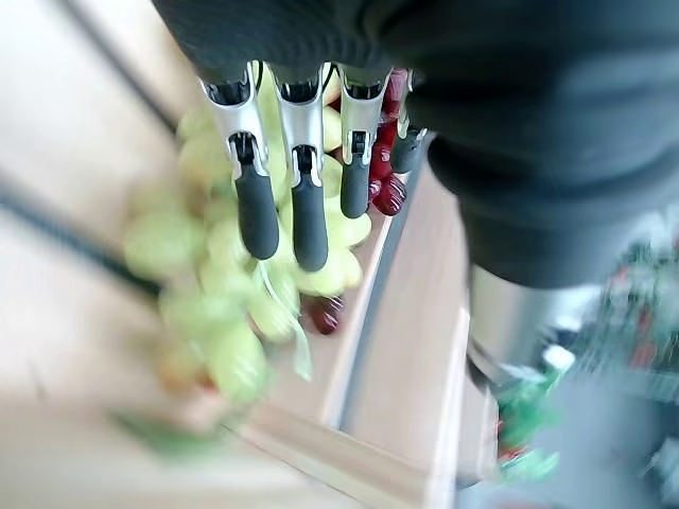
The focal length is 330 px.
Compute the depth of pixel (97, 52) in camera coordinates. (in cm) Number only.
14.3
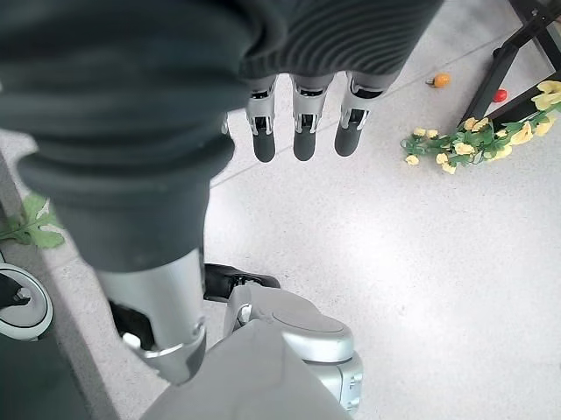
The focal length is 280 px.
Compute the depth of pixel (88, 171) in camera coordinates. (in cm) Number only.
5.0
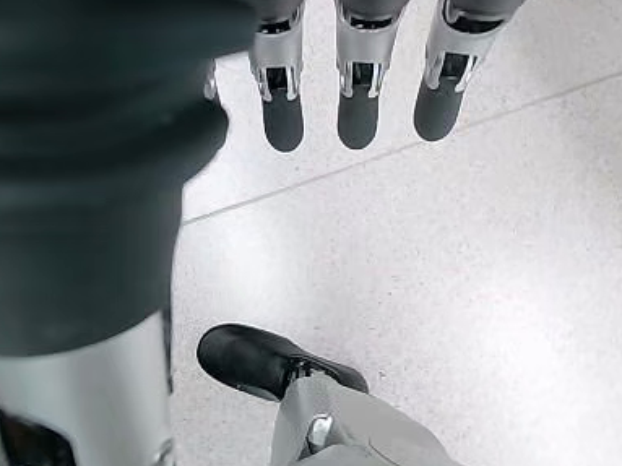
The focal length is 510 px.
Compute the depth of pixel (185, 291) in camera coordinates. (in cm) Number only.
58.0
